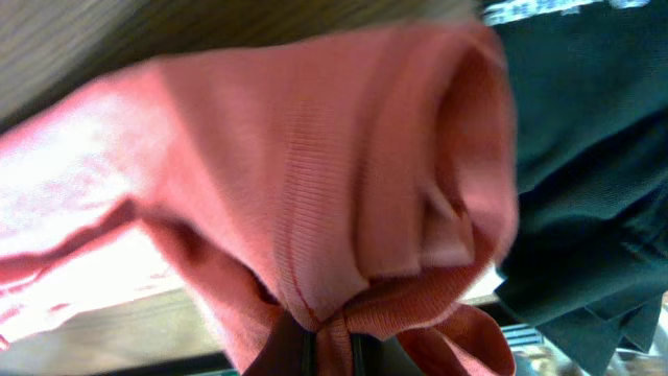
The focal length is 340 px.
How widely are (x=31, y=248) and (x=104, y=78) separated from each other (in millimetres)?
154

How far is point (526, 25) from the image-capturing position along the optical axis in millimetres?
115

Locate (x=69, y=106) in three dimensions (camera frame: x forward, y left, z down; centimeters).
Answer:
(15.2, 11.8, -3.6)

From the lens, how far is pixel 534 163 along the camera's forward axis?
6.11 inches

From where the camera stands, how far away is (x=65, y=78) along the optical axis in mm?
147

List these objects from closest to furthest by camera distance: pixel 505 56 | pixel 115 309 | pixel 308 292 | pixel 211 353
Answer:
pixel 308 292
pixel 505 56
pixel 115 309
pixel 211 353

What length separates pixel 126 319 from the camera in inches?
13.19

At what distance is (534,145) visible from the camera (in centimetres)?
14.9

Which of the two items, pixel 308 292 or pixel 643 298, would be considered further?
pixel 643 298

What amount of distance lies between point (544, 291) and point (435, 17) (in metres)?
0.15

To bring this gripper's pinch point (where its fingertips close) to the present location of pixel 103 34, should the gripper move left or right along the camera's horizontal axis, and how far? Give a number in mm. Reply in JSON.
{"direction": "left", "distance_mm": 90}

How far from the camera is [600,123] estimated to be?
0.427 ft

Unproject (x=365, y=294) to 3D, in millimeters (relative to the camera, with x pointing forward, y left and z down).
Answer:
(80, -8, 25)

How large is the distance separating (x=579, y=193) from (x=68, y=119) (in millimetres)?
238

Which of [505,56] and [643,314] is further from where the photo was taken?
[643,314]

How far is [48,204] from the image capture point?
194 millimetres

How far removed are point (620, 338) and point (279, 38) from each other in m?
0.29

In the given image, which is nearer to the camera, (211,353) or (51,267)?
(51,267)

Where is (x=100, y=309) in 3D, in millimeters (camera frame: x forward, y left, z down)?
(318, 218, 117)

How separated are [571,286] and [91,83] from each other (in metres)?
0.25

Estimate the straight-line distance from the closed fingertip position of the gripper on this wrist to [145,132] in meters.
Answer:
0.12

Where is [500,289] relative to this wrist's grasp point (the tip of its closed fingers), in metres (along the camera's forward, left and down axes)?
(0.104, -0.100, 0.026)

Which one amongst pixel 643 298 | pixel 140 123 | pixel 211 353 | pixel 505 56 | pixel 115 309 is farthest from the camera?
pixel 211 353

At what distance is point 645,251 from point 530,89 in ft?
0.32

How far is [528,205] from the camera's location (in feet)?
0.57

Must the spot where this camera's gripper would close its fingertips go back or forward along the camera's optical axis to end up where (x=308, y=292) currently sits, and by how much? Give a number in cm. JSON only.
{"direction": "back", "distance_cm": 1.8}

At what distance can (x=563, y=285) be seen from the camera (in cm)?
17.1
